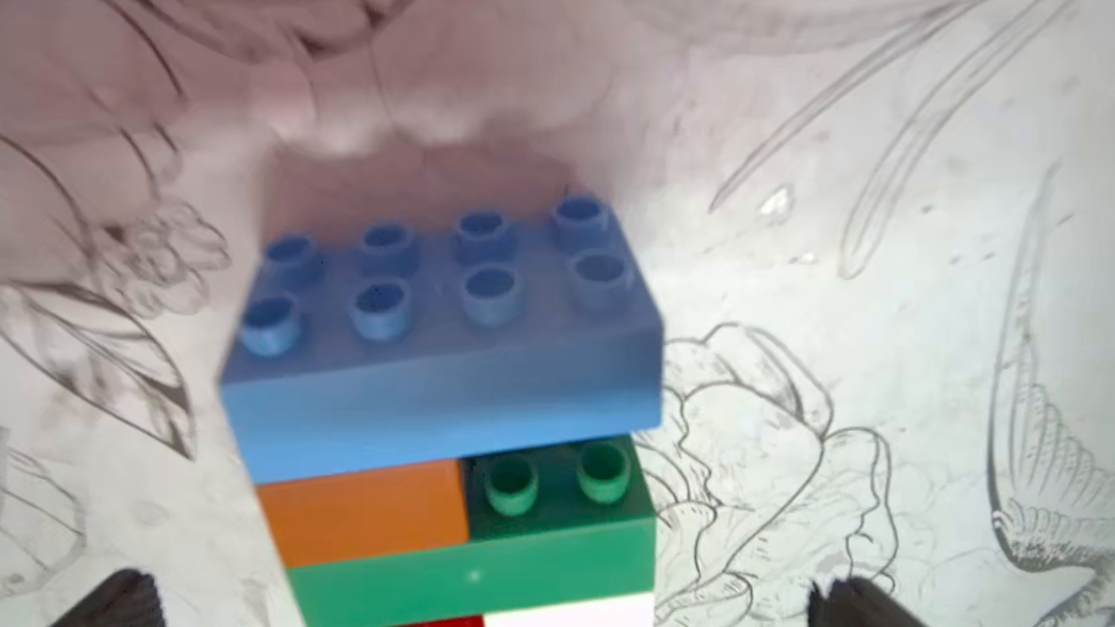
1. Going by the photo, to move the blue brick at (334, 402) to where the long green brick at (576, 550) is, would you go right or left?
right
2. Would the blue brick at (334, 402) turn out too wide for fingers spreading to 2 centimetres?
Yes
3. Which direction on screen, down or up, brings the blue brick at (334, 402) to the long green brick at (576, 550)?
down
